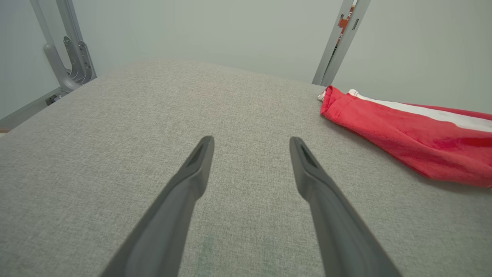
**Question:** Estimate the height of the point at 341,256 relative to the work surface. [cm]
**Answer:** 11.3 cm

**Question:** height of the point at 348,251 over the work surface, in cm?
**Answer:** 11.5 cm

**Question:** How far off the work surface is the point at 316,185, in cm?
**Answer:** 11.0 cm

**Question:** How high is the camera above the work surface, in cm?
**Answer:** 17.3 cm

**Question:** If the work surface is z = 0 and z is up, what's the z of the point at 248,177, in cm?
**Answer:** 0.0 cm

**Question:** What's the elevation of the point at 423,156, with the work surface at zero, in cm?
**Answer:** 2.5 cm

